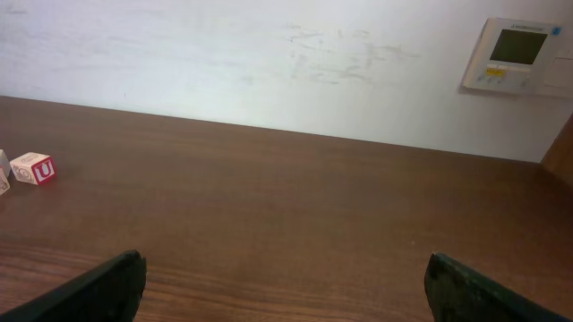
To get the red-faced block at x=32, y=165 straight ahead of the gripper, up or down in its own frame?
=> down
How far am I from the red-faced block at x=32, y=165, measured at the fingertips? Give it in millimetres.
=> 422 mm
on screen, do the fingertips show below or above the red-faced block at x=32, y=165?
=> below
